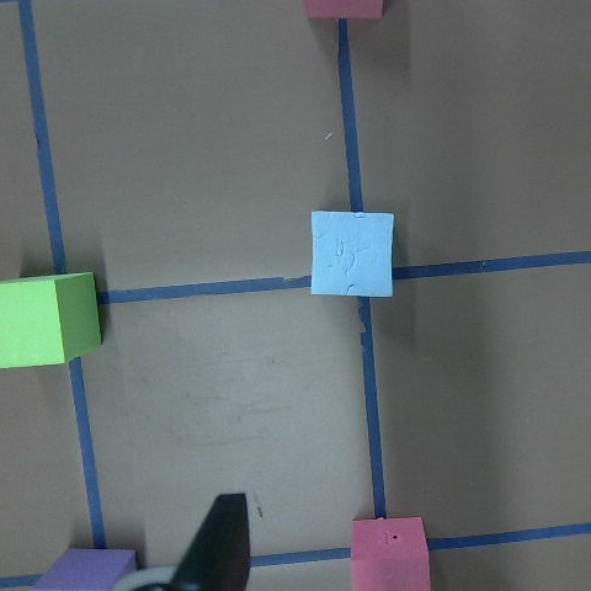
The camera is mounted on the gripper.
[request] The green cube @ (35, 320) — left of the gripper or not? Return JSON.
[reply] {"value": true}
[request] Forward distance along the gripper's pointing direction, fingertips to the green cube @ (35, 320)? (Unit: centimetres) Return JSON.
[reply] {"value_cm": 24.8}
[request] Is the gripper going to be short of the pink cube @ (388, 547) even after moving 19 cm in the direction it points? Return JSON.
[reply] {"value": true}
